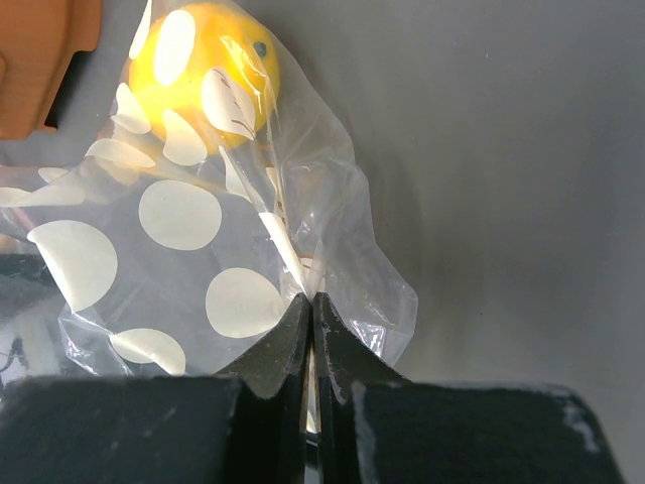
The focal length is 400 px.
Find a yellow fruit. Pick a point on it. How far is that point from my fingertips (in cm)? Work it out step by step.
Where the fingertips would meet: at (312, 299), depth ≈ 14.9 cm
Yellow fruit: at (234, 54), depth ≈ 16.4 cm
Ahead = object depth − fingertip depth = 16.4 − 14.9 = 1.5 cm
Right of the fingertips ≈ -3.3 cm
Down from the fingertips ≈ -10.0 cm
Straight-line distance = √(ahead² + right² + down²) = √(1.5² + (-3.3)² + (-10.0)²) = 10.6 cm
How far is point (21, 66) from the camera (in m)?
0.323
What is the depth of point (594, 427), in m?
0.032
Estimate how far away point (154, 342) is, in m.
0.154
